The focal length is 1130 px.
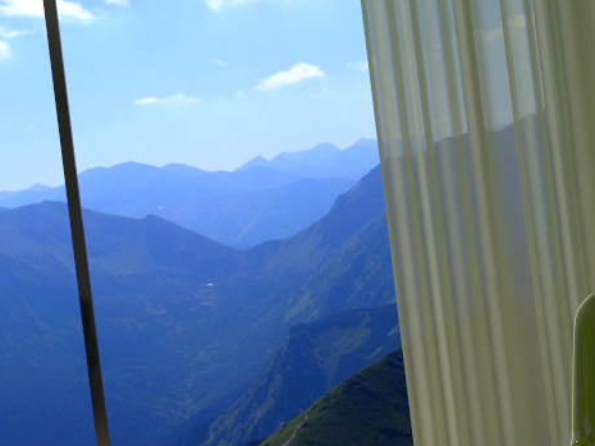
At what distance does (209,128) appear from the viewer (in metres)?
10.3

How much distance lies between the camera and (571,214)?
161 inches

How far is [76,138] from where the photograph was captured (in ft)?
33.1

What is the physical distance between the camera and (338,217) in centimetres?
1023

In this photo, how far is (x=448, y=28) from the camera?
4091mm

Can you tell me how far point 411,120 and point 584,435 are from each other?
1.97m

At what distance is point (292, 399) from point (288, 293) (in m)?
0.96

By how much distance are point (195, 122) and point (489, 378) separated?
654 cm

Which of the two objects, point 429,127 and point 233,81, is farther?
point 233,81

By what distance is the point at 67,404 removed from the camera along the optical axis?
32.8 feet

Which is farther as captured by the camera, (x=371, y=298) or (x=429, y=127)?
(x=371, y=298)

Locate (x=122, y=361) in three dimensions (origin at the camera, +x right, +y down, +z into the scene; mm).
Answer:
(-1576, 1242, 10108)

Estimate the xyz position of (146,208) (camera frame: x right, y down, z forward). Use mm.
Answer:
(-1363, -127, 10181)

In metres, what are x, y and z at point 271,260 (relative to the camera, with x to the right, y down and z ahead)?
(-0.23, 0.34, 10.26)

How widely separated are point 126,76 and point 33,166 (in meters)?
1.16

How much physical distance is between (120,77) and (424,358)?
6.74 metres

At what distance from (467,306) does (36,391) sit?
6674 mm

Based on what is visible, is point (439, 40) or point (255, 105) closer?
point (439, 40)

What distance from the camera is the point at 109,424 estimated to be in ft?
33.0

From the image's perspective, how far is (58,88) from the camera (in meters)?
4.02

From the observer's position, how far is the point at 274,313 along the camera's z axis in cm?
1026
